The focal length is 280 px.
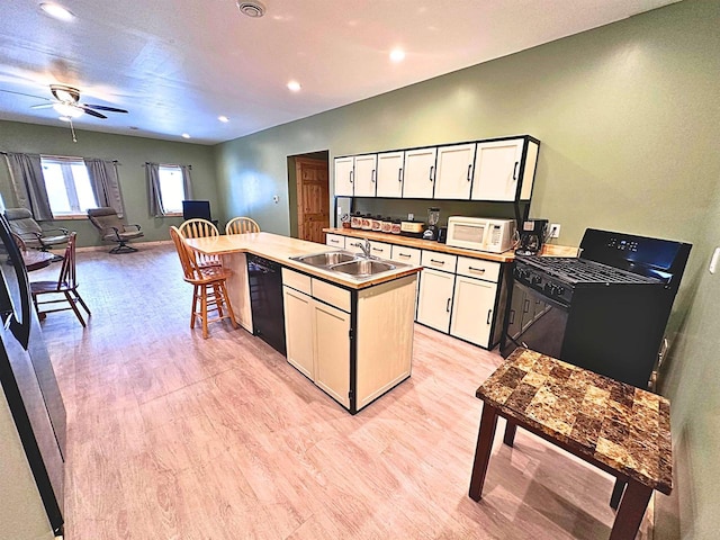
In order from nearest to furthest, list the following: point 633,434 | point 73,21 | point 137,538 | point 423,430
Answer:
point 633,434, point 137,538, point 423,430, point 73,21

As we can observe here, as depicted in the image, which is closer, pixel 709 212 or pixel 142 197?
pixel 709 212

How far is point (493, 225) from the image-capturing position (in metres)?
2.53

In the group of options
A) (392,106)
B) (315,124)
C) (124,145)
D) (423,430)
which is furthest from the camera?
(124,145)

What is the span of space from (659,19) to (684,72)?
16.0 inches

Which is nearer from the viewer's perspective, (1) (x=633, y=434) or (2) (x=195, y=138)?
(1) (x=633, y=434)

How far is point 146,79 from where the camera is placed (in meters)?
3.31

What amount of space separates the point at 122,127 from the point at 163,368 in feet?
20.3

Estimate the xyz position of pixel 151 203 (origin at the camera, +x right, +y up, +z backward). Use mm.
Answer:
(-5292, 1698, -7195)

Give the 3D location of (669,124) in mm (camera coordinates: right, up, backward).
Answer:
(2143, 1007, -1962)

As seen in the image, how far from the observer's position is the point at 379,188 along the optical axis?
3473 millimetres

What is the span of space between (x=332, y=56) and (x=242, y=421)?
3.13m

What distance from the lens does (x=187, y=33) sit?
2.30 metres

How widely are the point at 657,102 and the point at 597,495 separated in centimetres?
253

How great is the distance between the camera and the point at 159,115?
193 inches

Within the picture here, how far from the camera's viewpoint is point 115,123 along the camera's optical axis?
5504 mm

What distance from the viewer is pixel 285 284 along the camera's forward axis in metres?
2.19

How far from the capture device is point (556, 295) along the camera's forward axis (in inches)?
73.7

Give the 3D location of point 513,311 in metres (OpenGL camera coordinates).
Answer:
(1.29, -0.35, -2.39)

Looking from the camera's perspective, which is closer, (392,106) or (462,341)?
(462,341)

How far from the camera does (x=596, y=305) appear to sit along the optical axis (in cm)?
175

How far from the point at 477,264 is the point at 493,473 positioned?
1.56 meters

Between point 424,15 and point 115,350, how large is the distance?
12.2 feet
